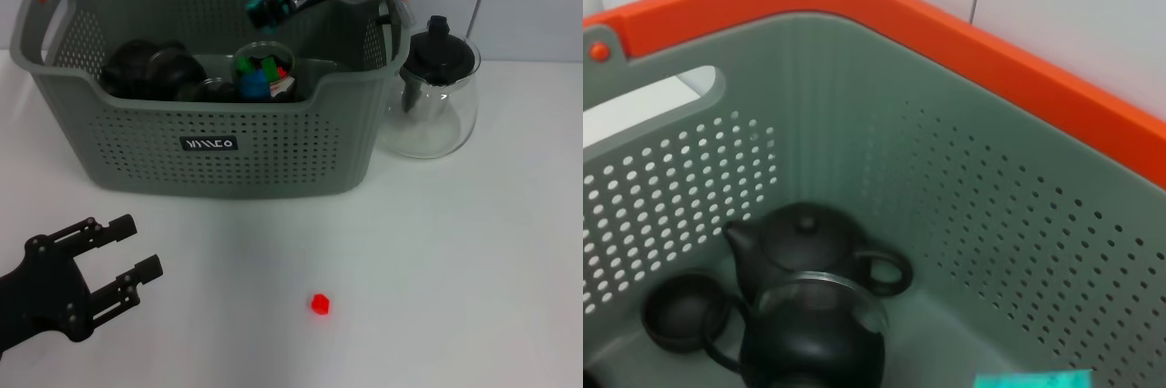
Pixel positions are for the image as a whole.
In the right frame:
How far is the black teapot at (813, 249) from me, looking through this camera (m)?
Answer: 0.379
Give your best guess for how wide the small black teacup at (686, 311) is. Give it in m.
Answer: 0.049
